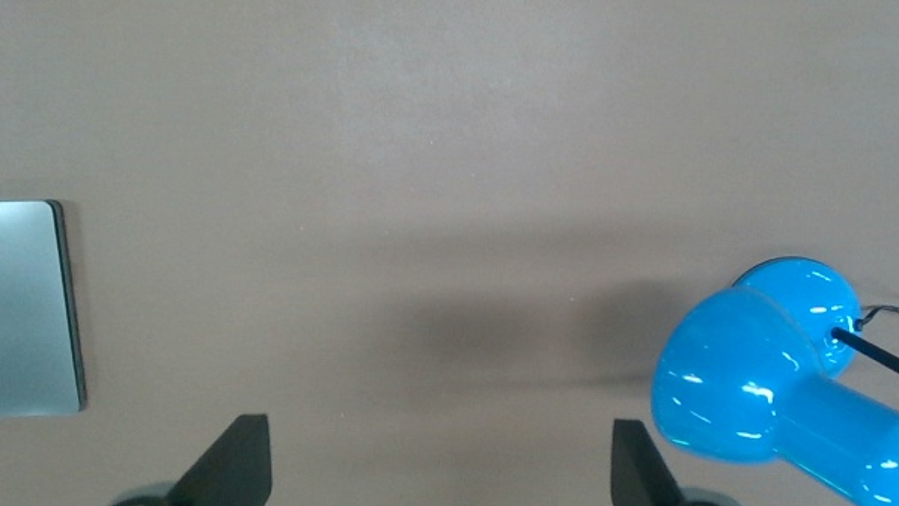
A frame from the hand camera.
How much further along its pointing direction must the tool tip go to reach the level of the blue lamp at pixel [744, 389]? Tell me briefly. It's 0.157 metres.
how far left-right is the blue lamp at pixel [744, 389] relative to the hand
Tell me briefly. 0.159 metres right, roughly.
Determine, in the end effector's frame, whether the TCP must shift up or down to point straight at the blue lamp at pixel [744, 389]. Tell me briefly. Move down.
